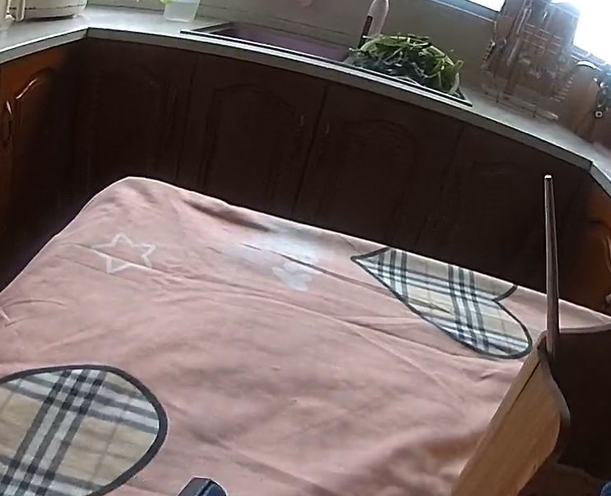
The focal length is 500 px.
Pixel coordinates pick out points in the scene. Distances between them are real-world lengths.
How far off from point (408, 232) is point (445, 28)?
0.77 m

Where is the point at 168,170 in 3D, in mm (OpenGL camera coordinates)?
(-388, 224, -1382)

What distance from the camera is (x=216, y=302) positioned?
406 mm

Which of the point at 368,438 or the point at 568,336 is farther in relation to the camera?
the point at 368,438

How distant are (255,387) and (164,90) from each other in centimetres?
112.6

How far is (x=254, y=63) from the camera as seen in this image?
120.9cm

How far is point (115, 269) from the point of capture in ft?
1.36

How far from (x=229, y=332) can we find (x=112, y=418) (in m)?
0.12

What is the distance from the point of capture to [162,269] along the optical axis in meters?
0.43

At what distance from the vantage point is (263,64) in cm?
120.4

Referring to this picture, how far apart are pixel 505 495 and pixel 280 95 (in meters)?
1.17

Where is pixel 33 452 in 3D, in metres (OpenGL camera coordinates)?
(-0.167, -0.108, -0.250)

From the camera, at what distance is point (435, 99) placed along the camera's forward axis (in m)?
1.18

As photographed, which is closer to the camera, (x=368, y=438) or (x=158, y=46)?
(x=368, y=438)

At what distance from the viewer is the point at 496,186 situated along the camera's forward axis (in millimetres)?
1249

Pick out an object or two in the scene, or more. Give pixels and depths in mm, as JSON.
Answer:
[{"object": "table", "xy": [287, 378], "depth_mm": 347}]

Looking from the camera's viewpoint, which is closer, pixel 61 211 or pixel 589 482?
pixel 589 482

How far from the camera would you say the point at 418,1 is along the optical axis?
1.54 m
